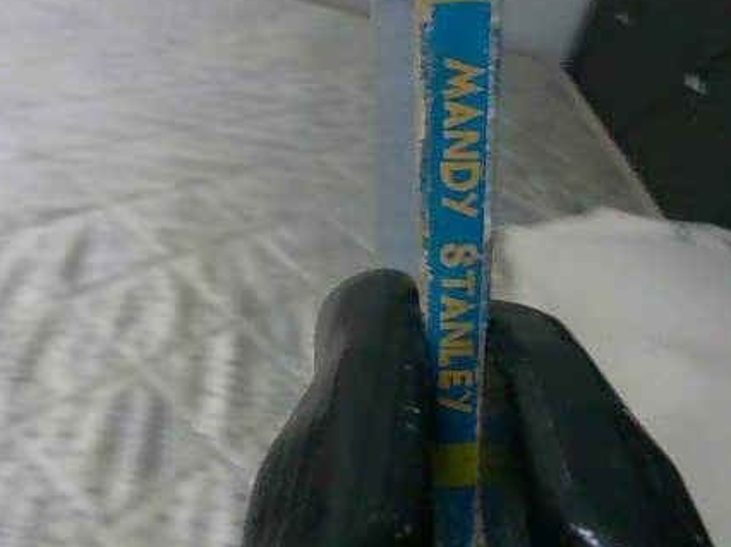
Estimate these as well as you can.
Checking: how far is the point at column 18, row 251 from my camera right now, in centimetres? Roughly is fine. Depth: 61 cm.
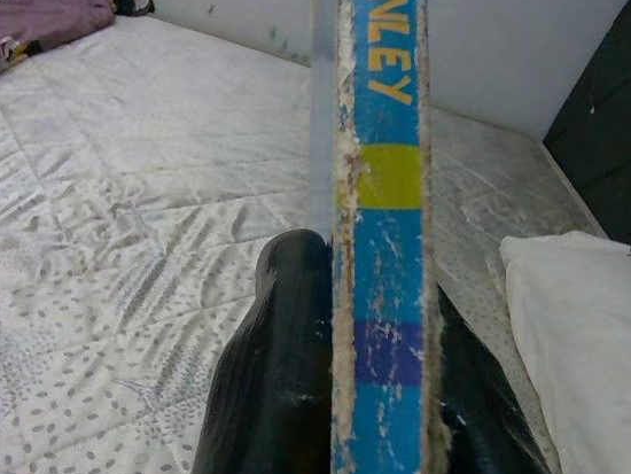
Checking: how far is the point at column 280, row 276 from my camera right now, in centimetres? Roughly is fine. Depth: 8 cm.
